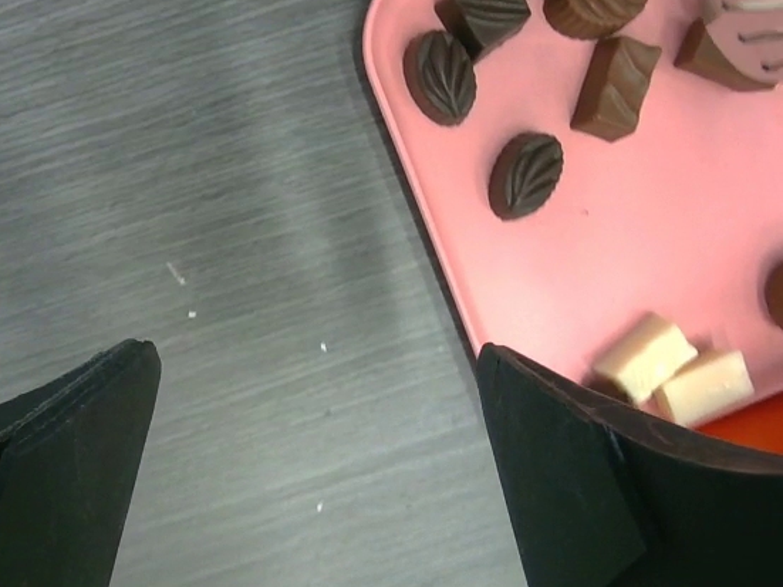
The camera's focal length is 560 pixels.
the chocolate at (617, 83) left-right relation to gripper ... Right
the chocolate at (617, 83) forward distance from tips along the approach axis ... 11 centimetres
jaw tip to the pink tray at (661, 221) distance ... 17 centimetres
